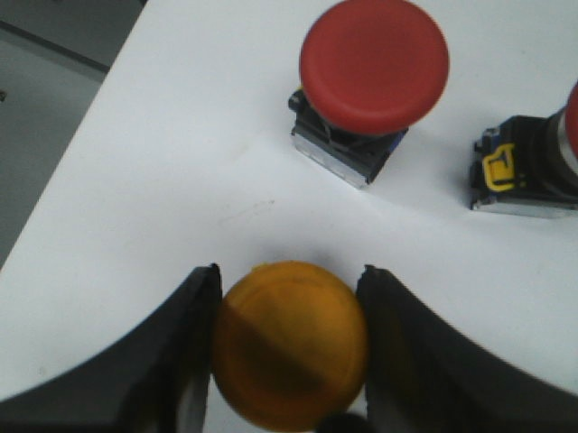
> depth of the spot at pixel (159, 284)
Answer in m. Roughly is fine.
approx. 0.18 m
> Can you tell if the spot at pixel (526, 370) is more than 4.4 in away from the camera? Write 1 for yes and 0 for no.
1
